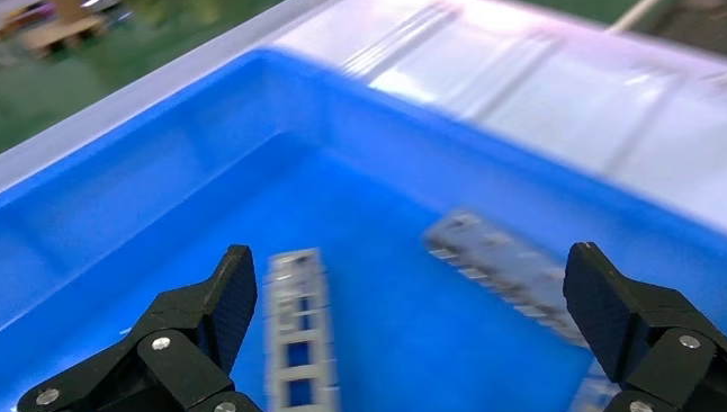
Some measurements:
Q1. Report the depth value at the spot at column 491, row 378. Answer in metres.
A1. 0.26 metres

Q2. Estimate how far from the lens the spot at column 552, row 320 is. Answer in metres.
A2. 0.27 metres

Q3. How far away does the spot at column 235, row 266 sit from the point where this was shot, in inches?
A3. 5 inches

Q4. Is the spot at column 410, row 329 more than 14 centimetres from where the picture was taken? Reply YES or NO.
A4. YES

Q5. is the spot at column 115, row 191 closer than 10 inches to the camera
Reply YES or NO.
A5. NO

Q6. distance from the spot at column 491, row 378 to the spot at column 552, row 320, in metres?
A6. 0.05 metres

